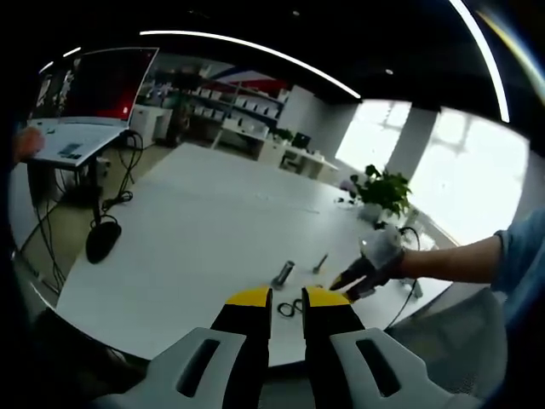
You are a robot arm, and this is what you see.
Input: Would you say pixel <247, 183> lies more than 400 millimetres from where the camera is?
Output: yes
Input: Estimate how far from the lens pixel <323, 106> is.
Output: 5678 millimetres
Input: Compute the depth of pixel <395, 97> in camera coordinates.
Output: 2890 millimetres
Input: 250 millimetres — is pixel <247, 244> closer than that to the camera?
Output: no
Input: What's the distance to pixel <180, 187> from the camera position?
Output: 538 millimetres
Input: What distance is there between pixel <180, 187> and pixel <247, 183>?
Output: 332 millimetres
